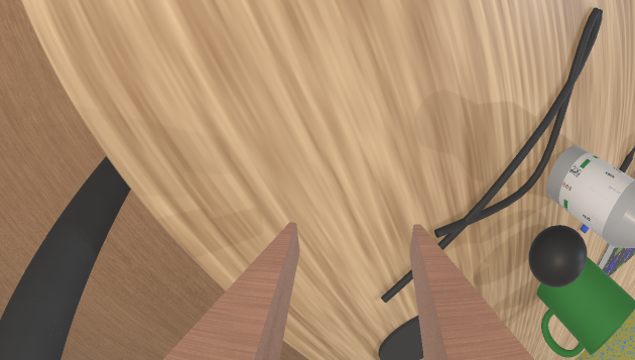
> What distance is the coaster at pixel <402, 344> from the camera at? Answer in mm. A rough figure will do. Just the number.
255
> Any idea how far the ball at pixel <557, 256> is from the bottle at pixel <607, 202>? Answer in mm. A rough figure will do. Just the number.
66
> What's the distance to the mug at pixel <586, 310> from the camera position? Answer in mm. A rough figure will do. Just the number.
224
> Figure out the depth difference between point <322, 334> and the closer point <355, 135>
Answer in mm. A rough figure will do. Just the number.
73
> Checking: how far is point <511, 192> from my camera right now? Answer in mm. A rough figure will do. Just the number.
197
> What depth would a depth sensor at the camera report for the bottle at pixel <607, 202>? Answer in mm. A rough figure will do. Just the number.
148
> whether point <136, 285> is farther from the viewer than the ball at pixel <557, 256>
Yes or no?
Yes.
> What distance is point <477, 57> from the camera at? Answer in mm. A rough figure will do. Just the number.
142
